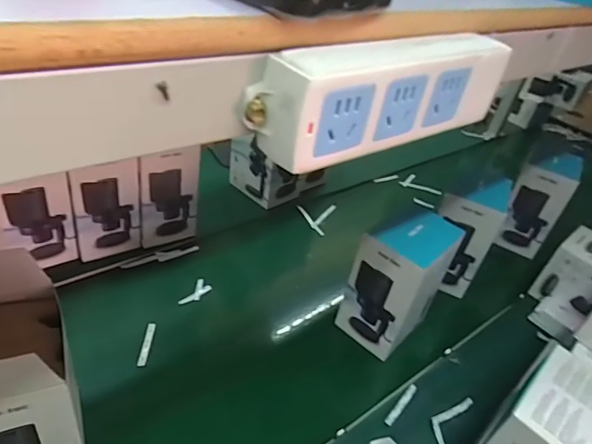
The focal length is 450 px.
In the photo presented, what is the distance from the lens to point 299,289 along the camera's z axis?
1.21 meters

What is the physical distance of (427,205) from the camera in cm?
126.5

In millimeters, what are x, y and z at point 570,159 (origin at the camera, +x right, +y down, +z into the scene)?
(643, -146, 1059)

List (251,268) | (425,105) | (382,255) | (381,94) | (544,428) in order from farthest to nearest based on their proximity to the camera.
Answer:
(251,268) → (382,255) → (544,428) → (425,105) → (381,94)

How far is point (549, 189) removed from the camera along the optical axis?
1.04 meters

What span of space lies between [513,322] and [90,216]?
0.88 m

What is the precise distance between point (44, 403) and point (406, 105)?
45.8 cm

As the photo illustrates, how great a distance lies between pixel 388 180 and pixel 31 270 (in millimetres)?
1006

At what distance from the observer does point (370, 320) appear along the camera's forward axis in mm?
801

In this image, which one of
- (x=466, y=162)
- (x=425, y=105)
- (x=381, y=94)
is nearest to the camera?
(x=381, y=94)

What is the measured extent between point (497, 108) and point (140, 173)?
1.33 meters

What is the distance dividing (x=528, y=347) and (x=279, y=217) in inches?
24.91

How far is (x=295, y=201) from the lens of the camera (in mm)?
1185

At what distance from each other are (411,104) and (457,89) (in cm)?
4.2

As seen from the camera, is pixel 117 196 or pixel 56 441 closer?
pixel 56 441

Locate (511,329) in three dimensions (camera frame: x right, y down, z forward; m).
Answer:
(0.446, 0.222, 0.937)

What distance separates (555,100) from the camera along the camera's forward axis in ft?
5.32

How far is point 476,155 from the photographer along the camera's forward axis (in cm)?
159.0

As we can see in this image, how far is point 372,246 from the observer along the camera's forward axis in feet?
2.40

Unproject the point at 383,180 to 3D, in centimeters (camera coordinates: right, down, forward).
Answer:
(25.6, -12.4, 132.2)

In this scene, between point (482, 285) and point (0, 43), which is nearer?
point (0, 43)

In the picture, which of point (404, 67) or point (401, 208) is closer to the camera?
point (404, 67)

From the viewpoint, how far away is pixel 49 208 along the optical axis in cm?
79.0
